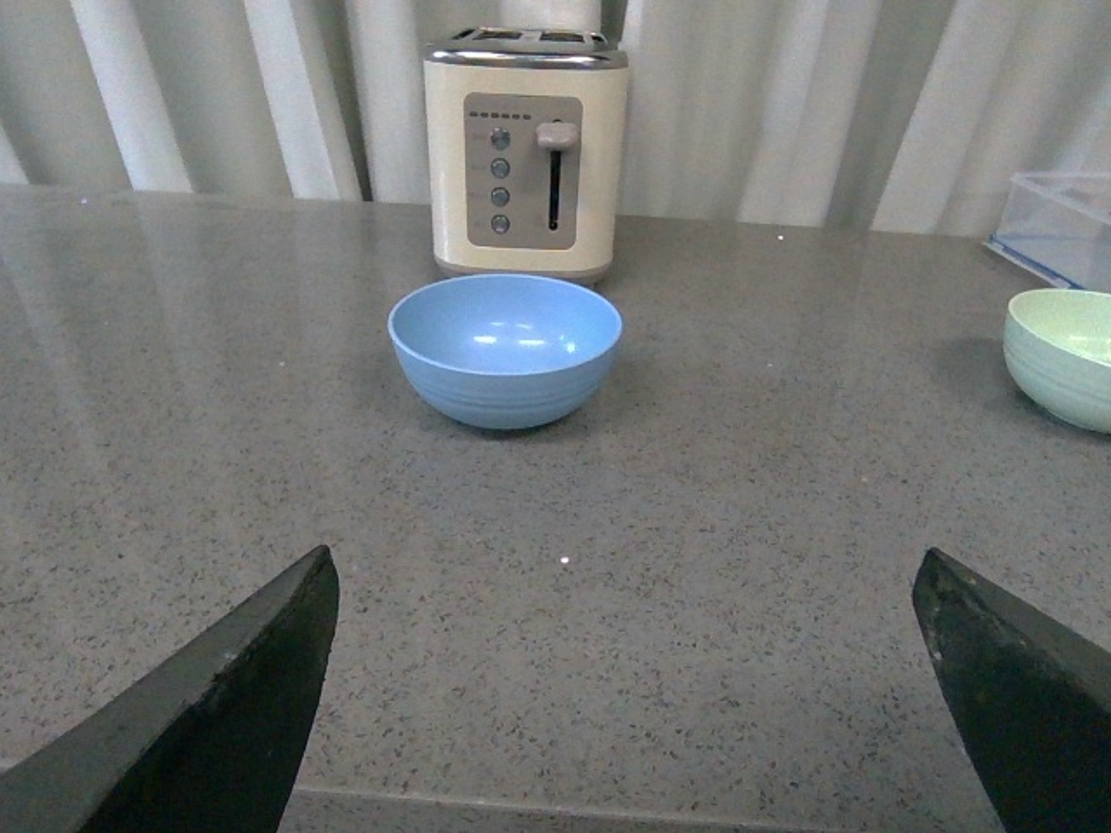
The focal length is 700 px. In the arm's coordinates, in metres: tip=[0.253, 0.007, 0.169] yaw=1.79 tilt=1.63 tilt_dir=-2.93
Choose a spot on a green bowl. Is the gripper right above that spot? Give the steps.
Green bowl: pixel (1063, 356)
Spot straight below the gripper: below the image
Error right in the image ≈ 0.296 m
Error up in the image ≈ 0.300 m
Image right, in the arm's axes = (cos(yaw), sin(yaw)) = (cos(1.79), sin(1.79)) = (-0.217, 0.976)
Image up, in the arm's axes = (-sin(yaw), cos(yaw)) = (-0.976, -0.217)
Move = error right * image right + error up * image up = 0.296 * (-0.217, 0.976) + 0.300 * (-0.976, -0.217) = (-0.357, 0.224) m
Goal = tip + move = (0.253, 0.007) + (-0.357, 0.224) = (-0.104, 0.231) m
Length of the move = sqrt((-0.357)^2 + 0.224^2) = 0.421 m
Lined up (within 0.02 m)? 0.421 >= 0.02, so no
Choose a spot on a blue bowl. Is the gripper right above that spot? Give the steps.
Blue bowl: pixel (506, 347)
Spot straight below the gripper: below the image
Error right in the image ≈ -0.036 m
Error up in the image ≈ 0.356 m
Image right, in the arm's axes = (cos(yaw), sin(yaw)) = (cos(1.79), sin(1.79)) = (-0.217, 0.976)
Image up, in the arm's axes = (-sin(yaw), cos(yaw)) = (-0.976, -0.217)
Move = error right * image right + error up * image up = -0.036 * (-0.217, 0.976) + 0.356 * (-0.976, -0.217) = (-0.340, -0.112) m
Goal = tip + move = (0.253, 0.007) + (-0.340, -0.112) = (-0.087, -0.105) m
Length of the move = sqrt((-0.340)^2 + (-0.112)^2) = 0.358 m
Lined up (within 0.02 m)? 0.358 >= 0.02, so no
